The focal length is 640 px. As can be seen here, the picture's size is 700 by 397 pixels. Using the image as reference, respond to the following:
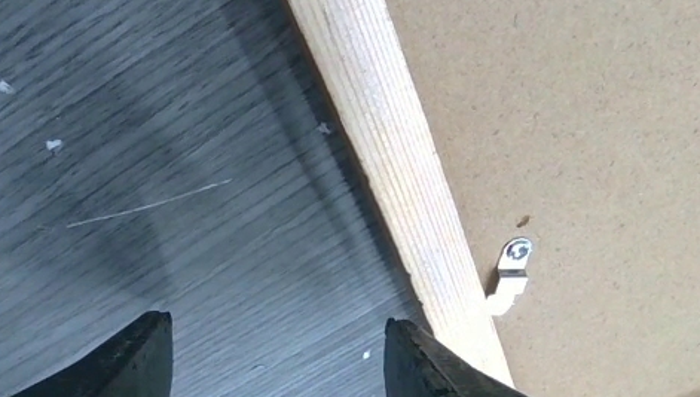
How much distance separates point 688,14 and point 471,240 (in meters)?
0.064

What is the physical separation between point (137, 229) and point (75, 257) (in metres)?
0.016

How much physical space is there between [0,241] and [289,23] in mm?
77

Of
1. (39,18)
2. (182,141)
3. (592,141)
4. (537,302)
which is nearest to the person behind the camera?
(39,18)

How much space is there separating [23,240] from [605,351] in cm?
16.5

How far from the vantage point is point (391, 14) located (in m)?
0.123

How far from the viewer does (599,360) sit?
0.199 m

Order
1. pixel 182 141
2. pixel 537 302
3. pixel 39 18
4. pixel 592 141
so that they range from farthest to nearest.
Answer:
pixel 537 302
pixel 592 141
pixel 182 141
pixel 39 18

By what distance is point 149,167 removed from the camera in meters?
0.133

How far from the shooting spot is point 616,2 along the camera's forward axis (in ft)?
0.445

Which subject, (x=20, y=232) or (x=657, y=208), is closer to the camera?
(x=20, y=232)

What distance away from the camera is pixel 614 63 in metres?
0.143

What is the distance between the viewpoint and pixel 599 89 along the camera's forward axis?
14.5 centimetres

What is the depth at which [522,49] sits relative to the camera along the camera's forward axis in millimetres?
135

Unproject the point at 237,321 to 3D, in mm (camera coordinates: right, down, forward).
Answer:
(-29, 32, 162)

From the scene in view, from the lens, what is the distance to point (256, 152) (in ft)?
0.454

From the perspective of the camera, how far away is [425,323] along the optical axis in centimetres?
17.7

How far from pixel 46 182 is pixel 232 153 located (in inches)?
1.53

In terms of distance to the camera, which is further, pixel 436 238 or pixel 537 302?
pixel 537 302

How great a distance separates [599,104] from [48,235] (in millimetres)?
124

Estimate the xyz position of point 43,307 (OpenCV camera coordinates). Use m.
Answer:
(-0.072, 0.025, 0.143)

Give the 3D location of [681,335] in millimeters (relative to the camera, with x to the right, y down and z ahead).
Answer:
(100, 42, 202)

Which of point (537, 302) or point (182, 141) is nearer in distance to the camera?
point (182, 141)
